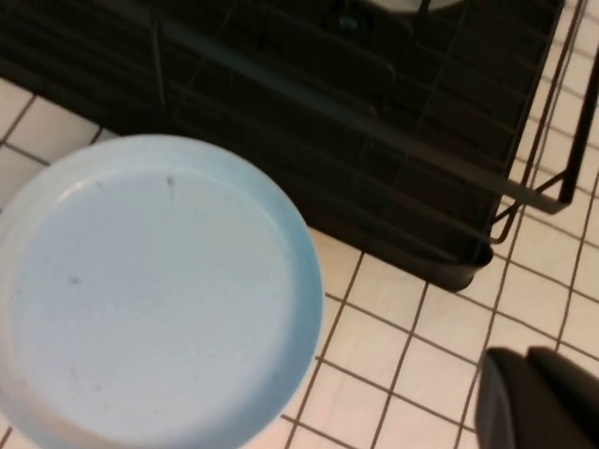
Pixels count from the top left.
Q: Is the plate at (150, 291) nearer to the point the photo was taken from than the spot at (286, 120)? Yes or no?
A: yes
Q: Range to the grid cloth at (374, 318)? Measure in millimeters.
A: 389
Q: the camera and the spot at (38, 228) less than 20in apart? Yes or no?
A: yes
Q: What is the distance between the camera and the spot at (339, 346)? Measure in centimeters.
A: 37.8
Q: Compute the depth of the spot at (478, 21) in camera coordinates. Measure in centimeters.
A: 47.4
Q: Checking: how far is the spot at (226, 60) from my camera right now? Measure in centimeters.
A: 28.9
